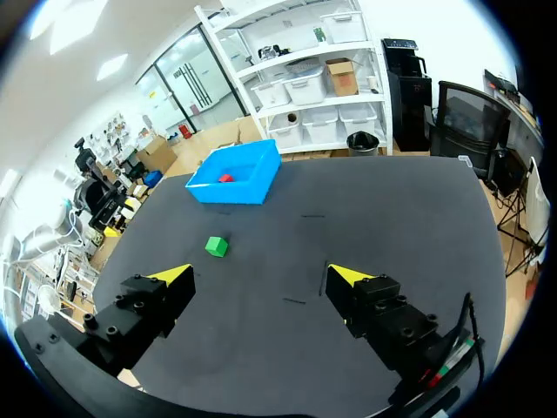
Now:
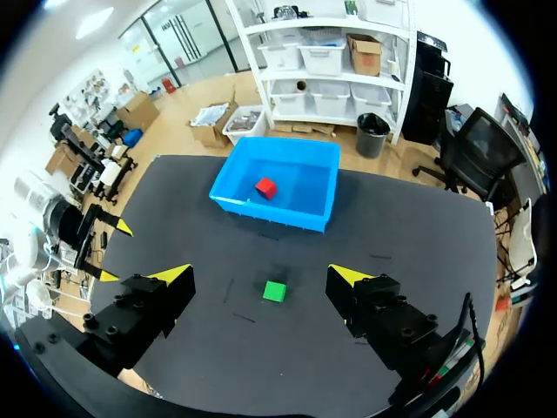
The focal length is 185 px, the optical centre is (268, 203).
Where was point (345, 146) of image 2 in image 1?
hidden
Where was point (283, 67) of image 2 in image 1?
[274, 103]
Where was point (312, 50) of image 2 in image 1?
[293, 83]
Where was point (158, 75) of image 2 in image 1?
[175, 122]
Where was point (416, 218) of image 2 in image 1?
[355, 181]
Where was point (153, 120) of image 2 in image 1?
[171, 163]
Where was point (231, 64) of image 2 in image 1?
[239, 109]
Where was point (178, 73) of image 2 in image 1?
[194, 120]
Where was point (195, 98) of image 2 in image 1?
[208, 142]
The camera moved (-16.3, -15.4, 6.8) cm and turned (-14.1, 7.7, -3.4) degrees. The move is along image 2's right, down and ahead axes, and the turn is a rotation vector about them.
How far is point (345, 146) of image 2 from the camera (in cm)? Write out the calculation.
Match in image 1: hidden, so can't triangulate
Estimated depth ≈ 129.9 cm
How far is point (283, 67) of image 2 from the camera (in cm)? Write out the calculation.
Match in image 1: (274, 103)
Lens distortion: too large to triangulate
Estimated depth ≈ 105.9 cm
